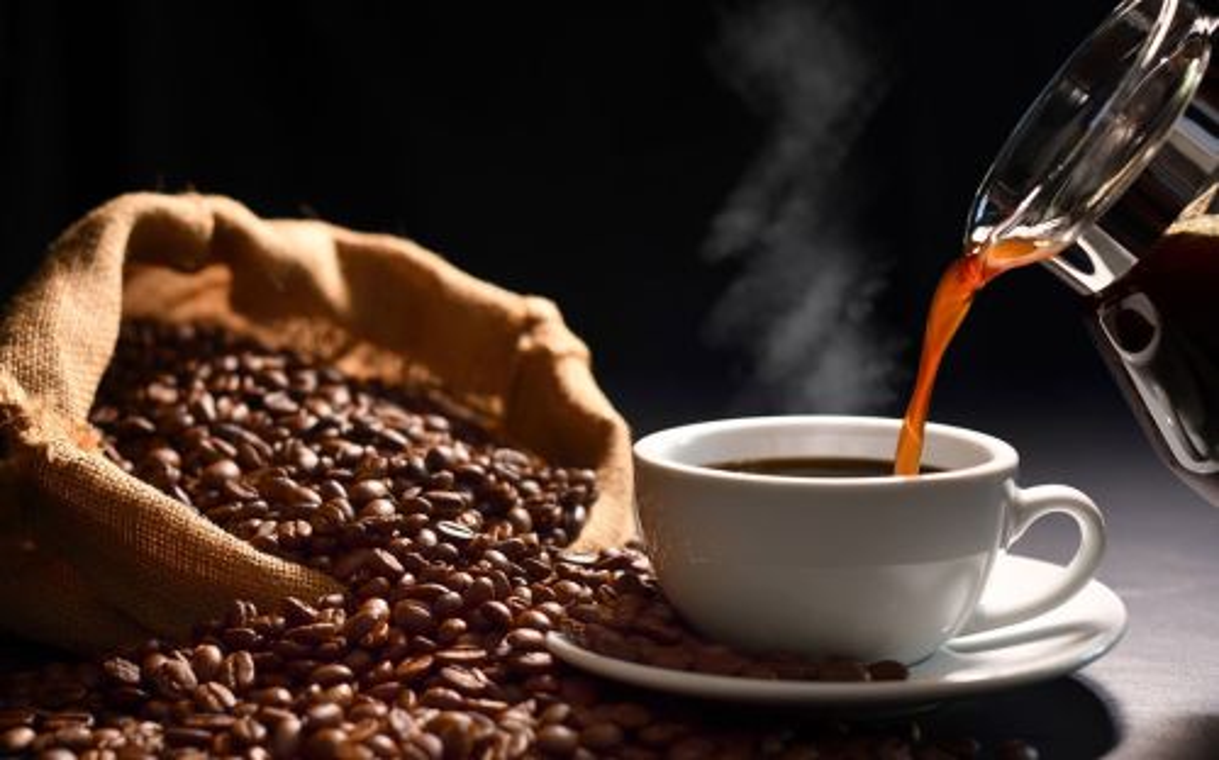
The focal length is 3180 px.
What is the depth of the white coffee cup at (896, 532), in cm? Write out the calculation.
Edge pixels: (636, 508), (1106, 546)
True size ≈ 11.3 cm
Size in pixels = √((1106 − 636)² + (546 − 508)²) = 472 px
Depth = focal length × true size / size in pixels = 3180 × 11.3 / 472 = 76.1 cm
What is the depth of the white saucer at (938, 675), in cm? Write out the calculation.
Edge pixels: (610, 680), (1114, 592)
True size ≈ 12.3 cm
Size in pixels = √((1114 − 610)² + (680 − 592)²) = 512 px
Depth = focal length × true size / size in pixels = 3180 × 12.3 / 512 = 76.4 cm
